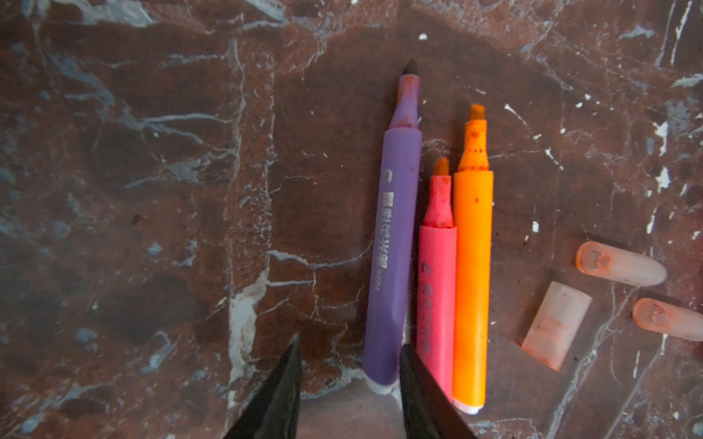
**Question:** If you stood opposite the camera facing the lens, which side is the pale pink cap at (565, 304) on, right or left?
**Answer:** left

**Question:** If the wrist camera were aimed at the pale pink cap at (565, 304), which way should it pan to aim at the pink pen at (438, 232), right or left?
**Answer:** left

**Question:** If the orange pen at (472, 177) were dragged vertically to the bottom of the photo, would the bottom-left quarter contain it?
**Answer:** no

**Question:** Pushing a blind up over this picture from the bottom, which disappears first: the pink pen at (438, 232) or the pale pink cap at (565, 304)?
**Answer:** the pale pink cap

